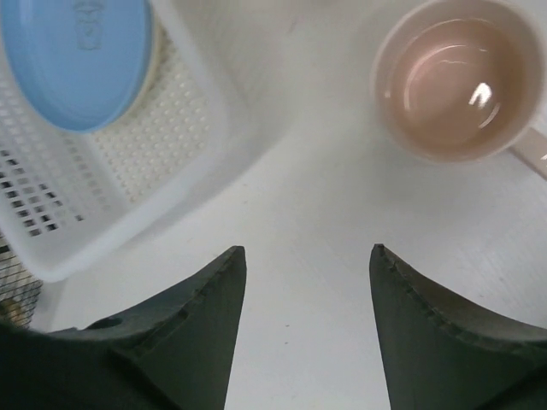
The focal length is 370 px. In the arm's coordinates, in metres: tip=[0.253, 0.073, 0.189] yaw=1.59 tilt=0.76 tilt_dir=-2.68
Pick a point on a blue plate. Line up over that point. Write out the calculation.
Blue plate: pixel (77, 42)
Where the gripper would land: (388, 190)
Offset right in the image ≈ -0.309 m
Offset up in the image ≈ 0.138 m
Image right, in the arm's axes = (cos(yaw), sin(yaw)) = (cos(1.59), sin(1.59)) = (-0.019, 1.000)
Image up, in the arm's axes = (-sin(yaw), cos(yaw)) = (-1.000, -0.019)
Move = offset right * image right + offset up * image up = -0.309 * (-0.019, 1.000) + 0.138 * (-1.000, -0.019) = (-0.132, -0.312) m
Goal = tip + move = (0.253, 0.073) + (-0.132, -0.312) = (0.121, -0.239) m
Distance to move = sqrt((-0.132)^2 + (-0.312)^2) = 0.339 m
Lined up before moving (within 0.02 m)? 0.339 >= 0.02, so no
